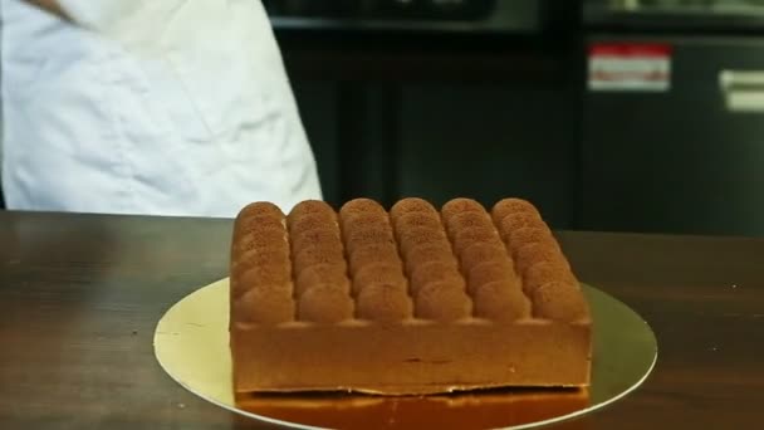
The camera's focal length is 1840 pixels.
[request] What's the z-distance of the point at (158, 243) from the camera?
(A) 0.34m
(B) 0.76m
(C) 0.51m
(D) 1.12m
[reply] (D) 1.12m
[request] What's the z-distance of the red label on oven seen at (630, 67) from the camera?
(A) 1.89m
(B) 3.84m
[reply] (A) 1.89m
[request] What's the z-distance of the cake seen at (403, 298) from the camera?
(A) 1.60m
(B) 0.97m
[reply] (B) 0.97m
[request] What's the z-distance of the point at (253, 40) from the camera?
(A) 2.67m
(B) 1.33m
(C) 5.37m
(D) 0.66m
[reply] (B) 1.33m
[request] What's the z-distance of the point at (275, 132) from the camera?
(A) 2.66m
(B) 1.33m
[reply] (B) 1.33m
